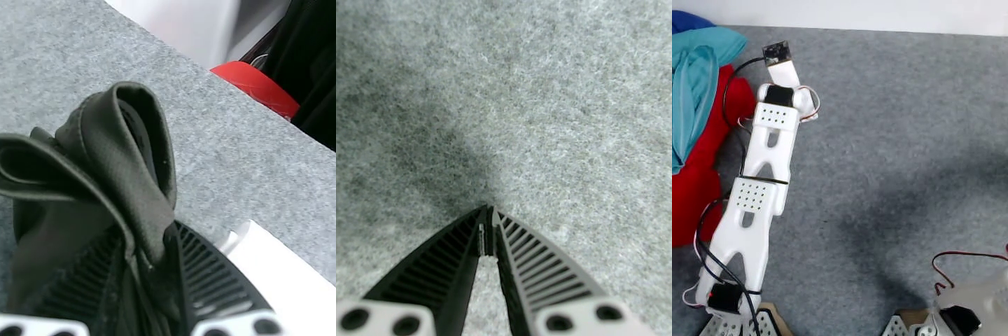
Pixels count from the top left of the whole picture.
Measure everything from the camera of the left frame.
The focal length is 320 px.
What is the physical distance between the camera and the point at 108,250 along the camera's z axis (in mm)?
106

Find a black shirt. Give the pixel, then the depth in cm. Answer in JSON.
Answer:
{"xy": [97, 160], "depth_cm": 12.0}

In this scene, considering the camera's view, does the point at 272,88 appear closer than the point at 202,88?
No

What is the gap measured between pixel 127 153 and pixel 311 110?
1.538 feet

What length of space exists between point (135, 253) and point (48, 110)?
223 mm

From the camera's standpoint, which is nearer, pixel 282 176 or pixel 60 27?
pixel 282 176

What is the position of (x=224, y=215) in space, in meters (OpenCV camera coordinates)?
(0.047, 0.040, 0.267)

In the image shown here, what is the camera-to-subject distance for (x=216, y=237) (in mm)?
258

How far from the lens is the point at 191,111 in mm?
312

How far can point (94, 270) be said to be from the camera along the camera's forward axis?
3.81 inches

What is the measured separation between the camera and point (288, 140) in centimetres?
30.5

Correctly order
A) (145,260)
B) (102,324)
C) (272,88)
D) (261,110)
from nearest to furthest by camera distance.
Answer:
(102,324) → (145,260) → (261,110) → (272,88)

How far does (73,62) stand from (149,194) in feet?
0.824

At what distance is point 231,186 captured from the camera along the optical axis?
0.279 meters

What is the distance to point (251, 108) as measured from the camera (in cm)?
31.8

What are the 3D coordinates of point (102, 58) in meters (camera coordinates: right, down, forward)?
(-0.068, -0.113, 0.331)

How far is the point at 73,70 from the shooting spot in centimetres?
32.1

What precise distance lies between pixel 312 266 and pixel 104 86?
9.73 inches
